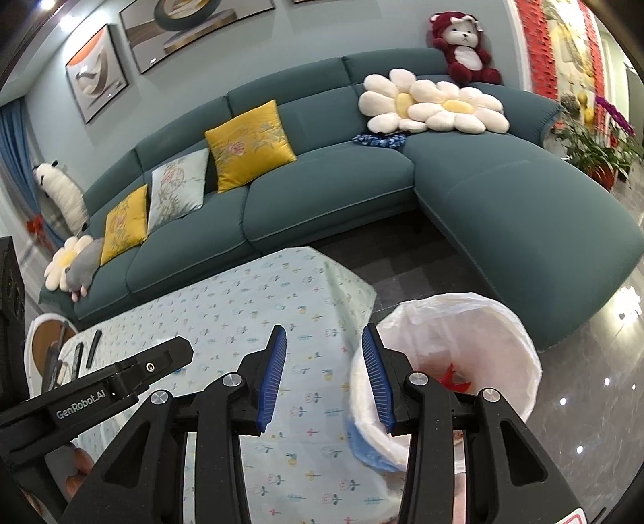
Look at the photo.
**Out of the point at (375, 430) and the point at (382, 142), which one is the farther away?**
The point at (382, 142).

**Give the depth of the point at (426, 127) relative to the camera. Use inches.**
39.9 in.

**Would you say the point at (323, 252) lies more than 80 in from where the camera is? Answer yes or no.**
No.

**Estimate depth: the point at (429, 73). Use inches.**
43.3 in.

**distance camera the point at (181, 193)
Use inches.**
42.4 in.

**The point at (382, 142) and the point at (181, 193): distance in inches?**
39.3 in.

**Looking at this photo, what's the depth of the point at (249, 252) in inches?**
38.5 in.

**Q: distance between the point at (323, 252) and the point at (249, 252) in inches?**
15.5 in.

